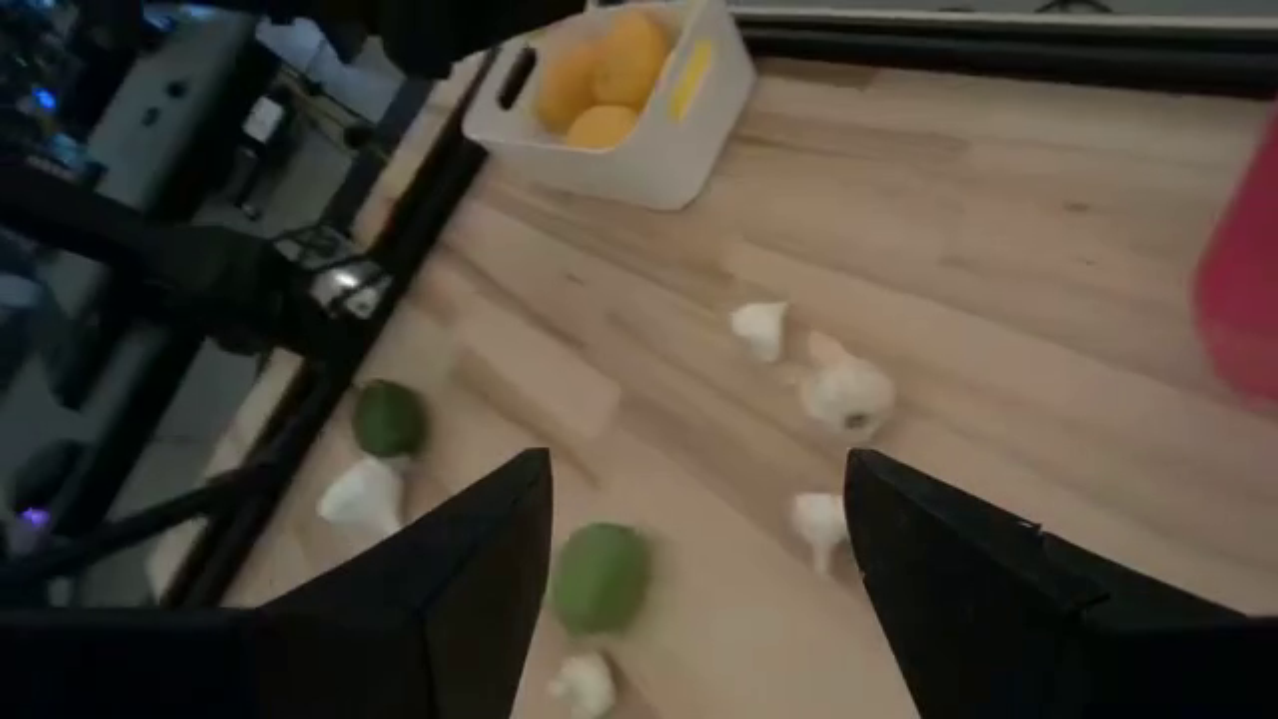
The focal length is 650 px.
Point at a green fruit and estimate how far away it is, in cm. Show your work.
Location: (606, 566)
Opposite edges: (601, 524), (601, 632)
Size in pixels = 632 - 524 = 108 px
True size ~ 5.5 cm
Depth = focal length * true size / size in pixels = 650 * 5.5 / 108 = 33.1 cm
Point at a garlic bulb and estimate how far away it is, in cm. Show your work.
Location: (584, 688)
Opposite edges: (550, 686), (614, 686)
Size in pixels = 614 - 550 = 64 px
True size ~ 3.5 cm
Depth = focal length * true size / size in pixels = 650 * 3.5 / 64 = 35.5 cm
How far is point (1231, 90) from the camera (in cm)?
28.1
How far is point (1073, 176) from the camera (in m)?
0.309
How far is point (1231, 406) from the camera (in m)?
0.246
